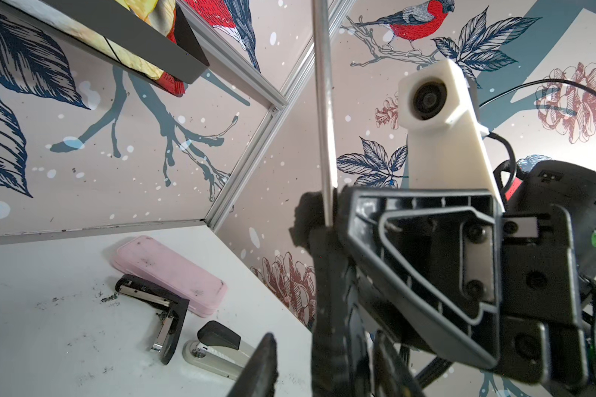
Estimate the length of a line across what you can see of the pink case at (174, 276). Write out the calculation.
True size ≈ 20.3 cm
Edge pixels: (121, 246), (220, 302)
Apparent size = √((220 − 121)² + (302 − 246)²) = 114 px
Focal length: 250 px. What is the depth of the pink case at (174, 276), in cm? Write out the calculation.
Distance = focal length × true size / apparent size = 250 × 20.3 / 114 = 44.5 cm
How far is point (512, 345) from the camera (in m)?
0.092
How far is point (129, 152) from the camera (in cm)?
50.0
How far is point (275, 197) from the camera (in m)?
0.770
